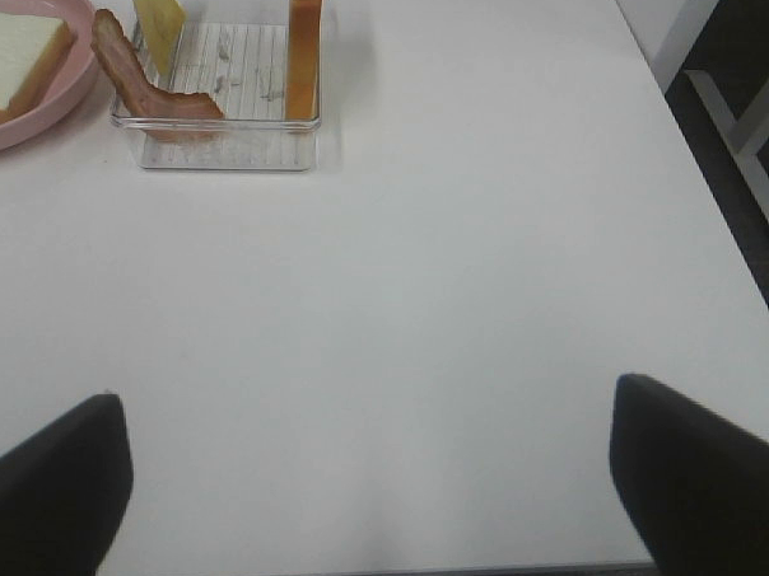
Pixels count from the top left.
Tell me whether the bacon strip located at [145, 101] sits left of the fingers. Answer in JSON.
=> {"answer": true}
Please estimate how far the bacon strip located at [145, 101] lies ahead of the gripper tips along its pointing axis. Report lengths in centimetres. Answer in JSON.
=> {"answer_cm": 34.3}
